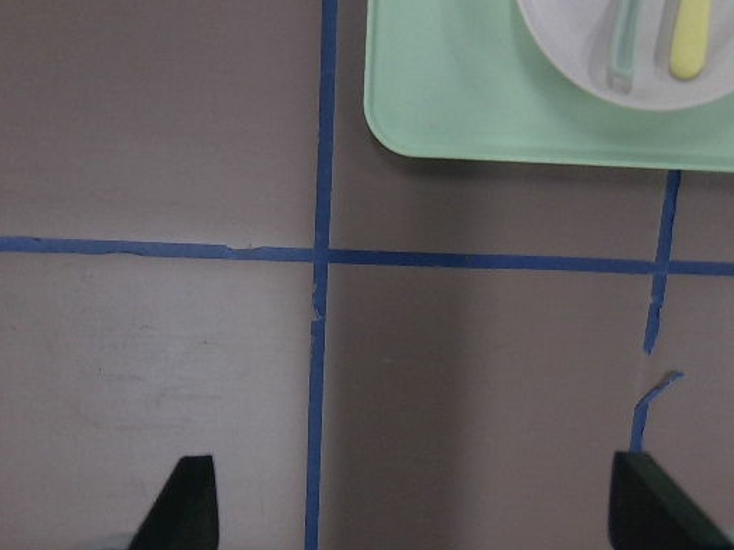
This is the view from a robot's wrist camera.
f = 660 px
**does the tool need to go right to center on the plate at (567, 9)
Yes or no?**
yes

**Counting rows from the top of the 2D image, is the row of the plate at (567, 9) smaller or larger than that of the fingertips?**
smaller

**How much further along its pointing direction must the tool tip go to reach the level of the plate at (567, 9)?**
30.8 cm

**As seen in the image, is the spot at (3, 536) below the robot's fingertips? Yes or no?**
yes

